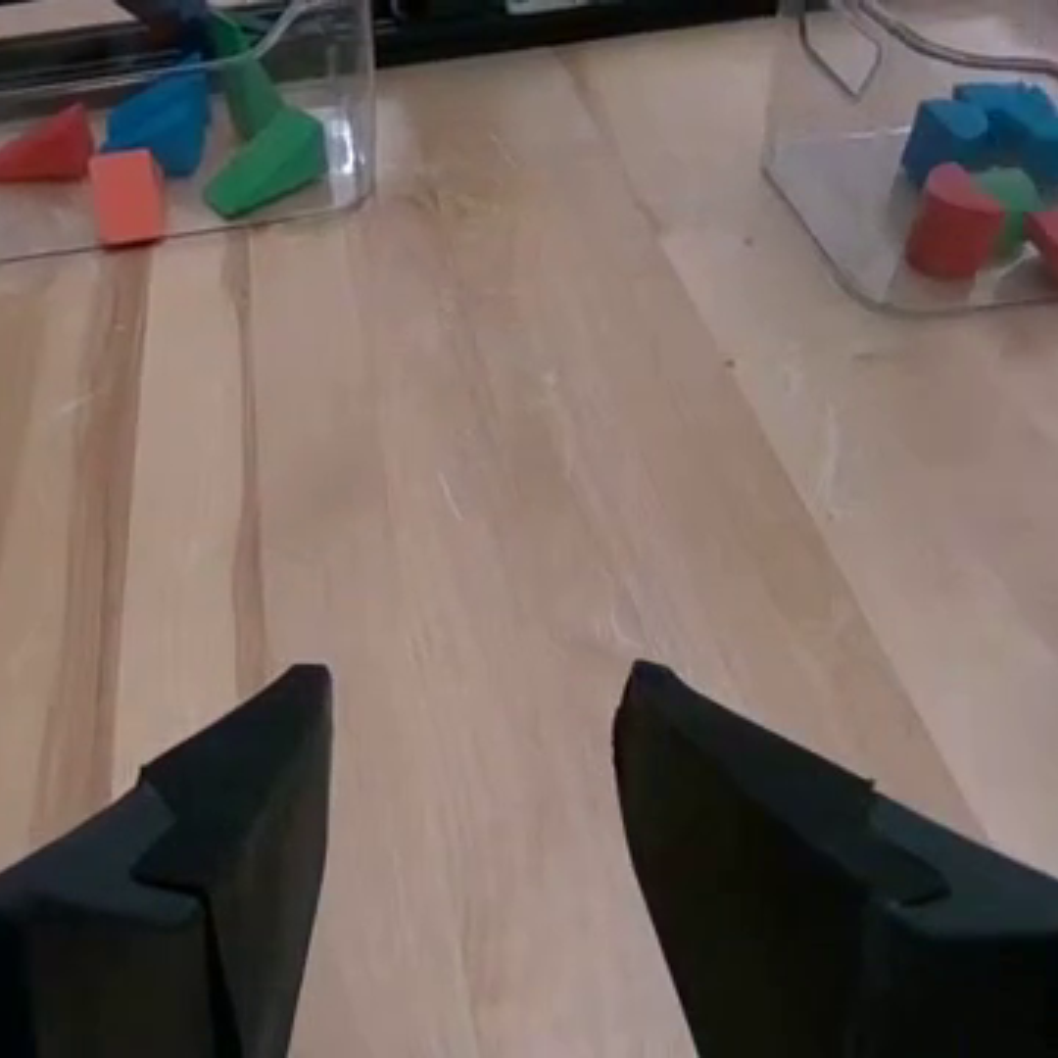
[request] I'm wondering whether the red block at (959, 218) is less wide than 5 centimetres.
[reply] yes
